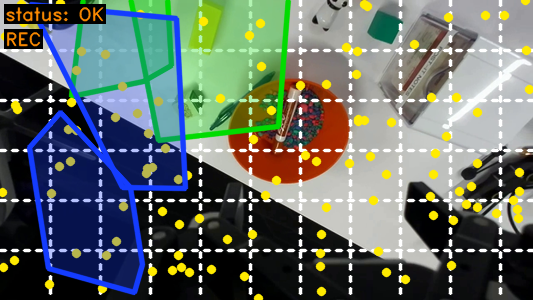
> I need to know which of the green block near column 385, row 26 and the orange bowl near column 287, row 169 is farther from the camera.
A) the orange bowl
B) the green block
A
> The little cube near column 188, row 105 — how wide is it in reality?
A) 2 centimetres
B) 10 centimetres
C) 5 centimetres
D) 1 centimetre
C
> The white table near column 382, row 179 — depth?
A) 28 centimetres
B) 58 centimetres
B
